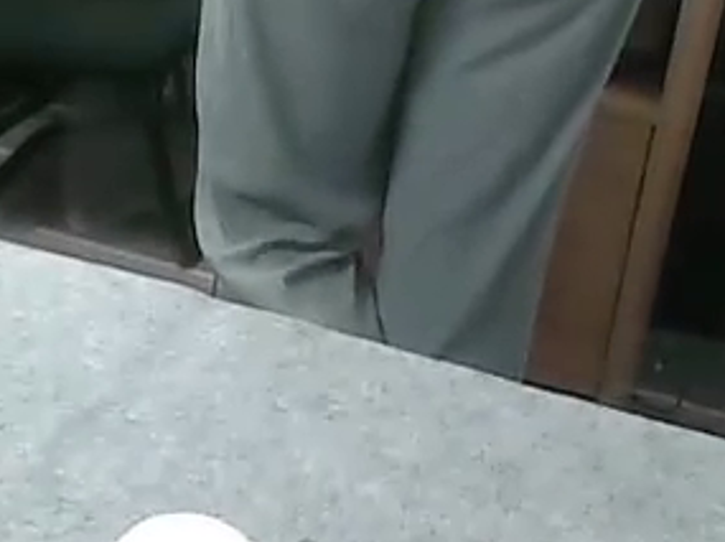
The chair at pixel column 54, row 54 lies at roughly 1667 mm from the camera.
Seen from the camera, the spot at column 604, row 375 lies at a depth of 1546 mm.
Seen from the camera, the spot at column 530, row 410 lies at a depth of 605 mm.
